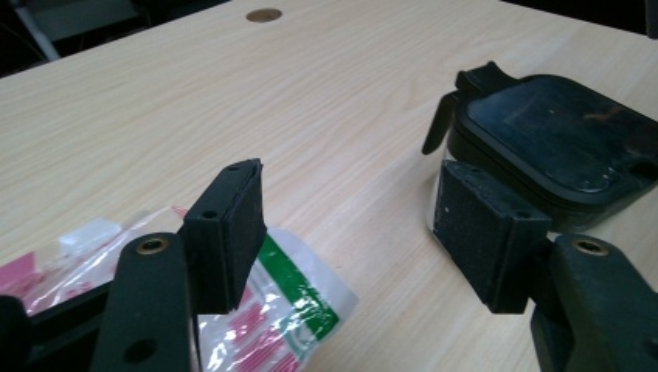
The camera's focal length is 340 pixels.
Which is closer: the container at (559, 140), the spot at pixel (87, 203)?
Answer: the container at (559, 140)
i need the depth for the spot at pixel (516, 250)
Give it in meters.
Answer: 0.07 m
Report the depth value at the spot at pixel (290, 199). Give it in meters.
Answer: 0.24 m
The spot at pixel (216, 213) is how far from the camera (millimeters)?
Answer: 71 mm
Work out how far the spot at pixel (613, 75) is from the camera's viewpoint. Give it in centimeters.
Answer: 33 cm
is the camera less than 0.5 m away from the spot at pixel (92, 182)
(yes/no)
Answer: yes
